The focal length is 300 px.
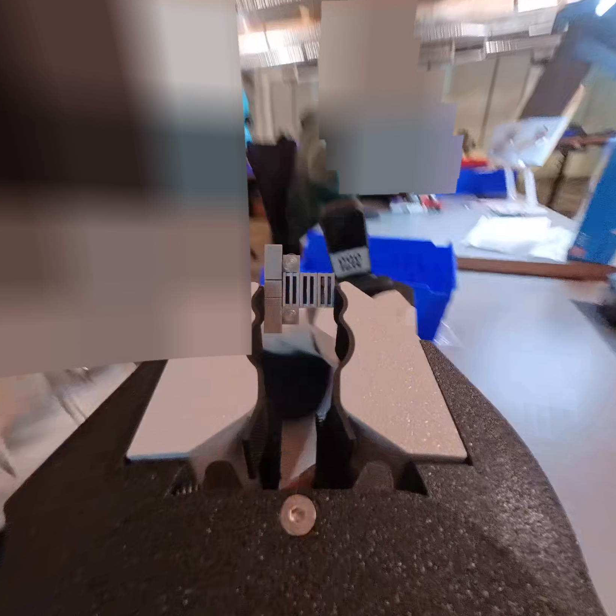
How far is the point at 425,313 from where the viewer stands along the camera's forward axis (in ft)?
1.382

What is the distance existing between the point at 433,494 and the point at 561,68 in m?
1.443

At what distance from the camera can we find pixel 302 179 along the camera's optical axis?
1.183 meters

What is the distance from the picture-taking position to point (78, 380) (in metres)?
0.377

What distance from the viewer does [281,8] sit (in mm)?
3916

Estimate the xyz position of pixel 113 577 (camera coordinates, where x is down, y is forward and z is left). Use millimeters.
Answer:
(38, 43, 28)

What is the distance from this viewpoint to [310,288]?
13.7cm

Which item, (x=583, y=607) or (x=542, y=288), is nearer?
(x=583, y=607)

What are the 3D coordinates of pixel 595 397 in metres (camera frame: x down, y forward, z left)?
(0.104, 0.362, -0.336)

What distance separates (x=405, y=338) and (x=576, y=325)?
22.26 inches

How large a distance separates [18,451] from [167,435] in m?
0.378

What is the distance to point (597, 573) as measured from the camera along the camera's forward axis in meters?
0.220

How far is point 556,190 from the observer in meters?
4.050

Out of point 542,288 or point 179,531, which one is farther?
point 542,288

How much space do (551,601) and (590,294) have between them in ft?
2.430

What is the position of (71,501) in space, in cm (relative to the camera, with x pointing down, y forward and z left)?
(3.5, 5.4, 4.3)

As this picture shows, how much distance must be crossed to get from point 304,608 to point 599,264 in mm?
838

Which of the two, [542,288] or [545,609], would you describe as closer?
[545,609]

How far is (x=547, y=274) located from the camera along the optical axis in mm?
660

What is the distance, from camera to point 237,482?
0.058 m
